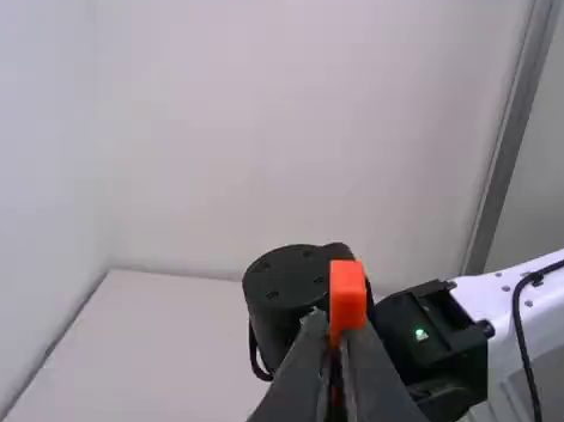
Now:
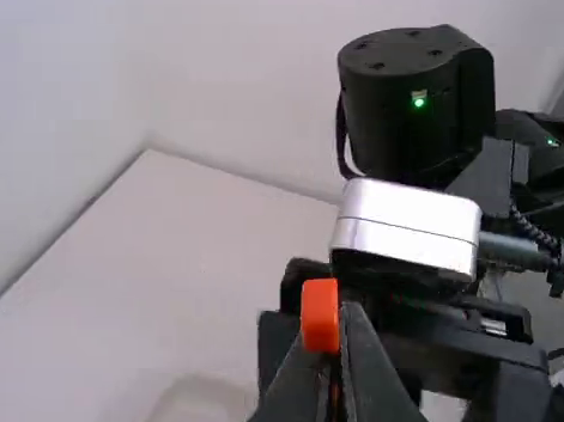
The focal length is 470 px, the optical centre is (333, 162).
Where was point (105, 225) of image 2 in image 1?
[73, 366]
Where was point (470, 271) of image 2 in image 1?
moved
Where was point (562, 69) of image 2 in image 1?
[497, 122]
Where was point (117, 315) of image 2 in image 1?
out of view
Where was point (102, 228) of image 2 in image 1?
[69, 371]
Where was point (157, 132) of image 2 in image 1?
[118, 251]
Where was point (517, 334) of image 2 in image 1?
moved
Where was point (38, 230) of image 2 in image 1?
out of view
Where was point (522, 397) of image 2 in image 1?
out of view
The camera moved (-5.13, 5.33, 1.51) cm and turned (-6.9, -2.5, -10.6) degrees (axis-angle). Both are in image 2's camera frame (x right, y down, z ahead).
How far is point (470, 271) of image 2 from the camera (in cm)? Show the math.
Match in image 1: it moved, so can't triangulate
Depth by eye ≈ 13.1 cm
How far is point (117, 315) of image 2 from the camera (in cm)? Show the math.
Match in image 1: out of view, so can't triangulate
Depth by eye ≈ 65.6 cm
